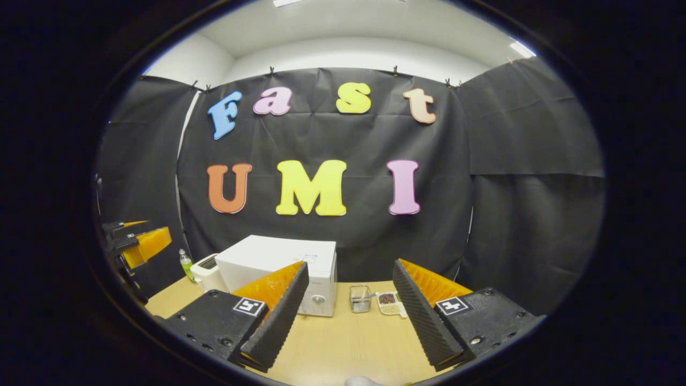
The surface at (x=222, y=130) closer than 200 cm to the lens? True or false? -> True
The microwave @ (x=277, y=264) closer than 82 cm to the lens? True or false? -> True
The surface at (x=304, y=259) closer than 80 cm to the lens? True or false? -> True
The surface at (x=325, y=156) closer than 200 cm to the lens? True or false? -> True
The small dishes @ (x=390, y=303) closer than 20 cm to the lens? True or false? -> False
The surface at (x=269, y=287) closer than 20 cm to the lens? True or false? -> True
